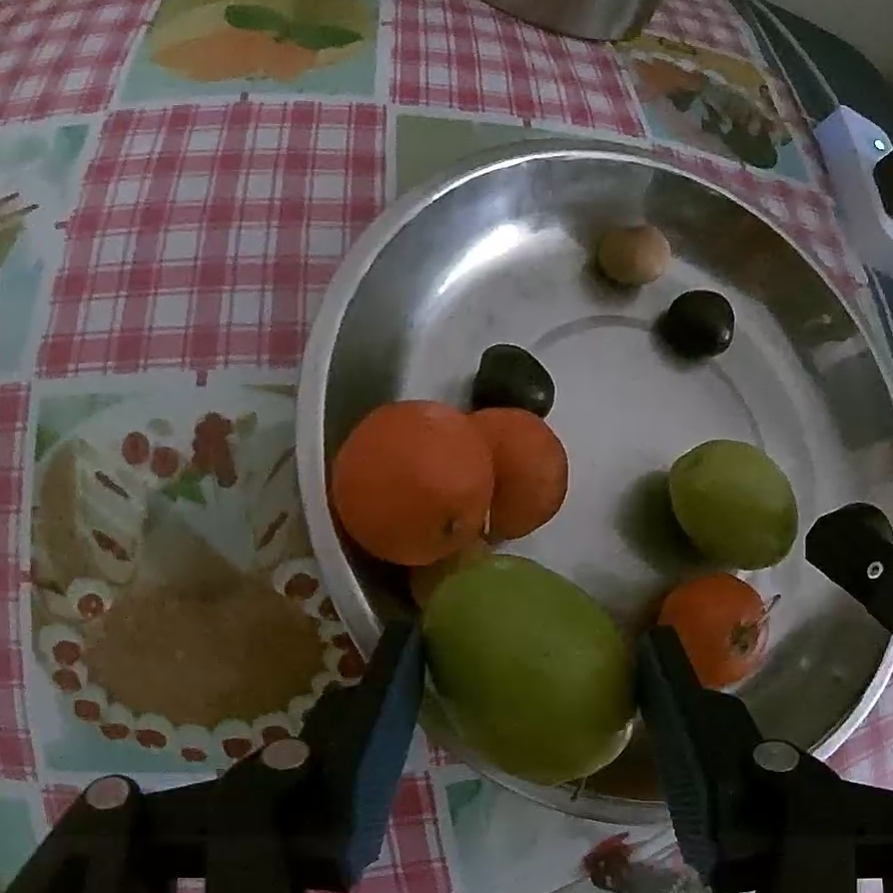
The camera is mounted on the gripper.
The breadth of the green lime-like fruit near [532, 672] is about 36 mm.
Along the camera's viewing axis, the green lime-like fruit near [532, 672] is 106 mm out.
